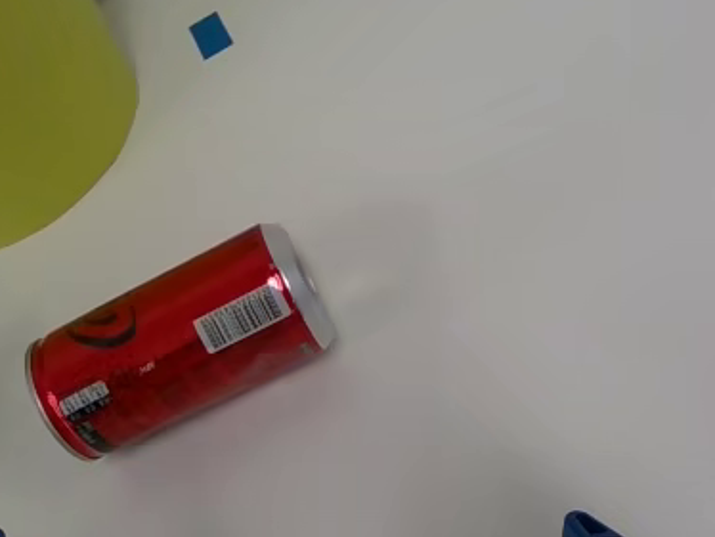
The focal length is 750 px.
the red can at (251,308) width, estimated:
4.8cm
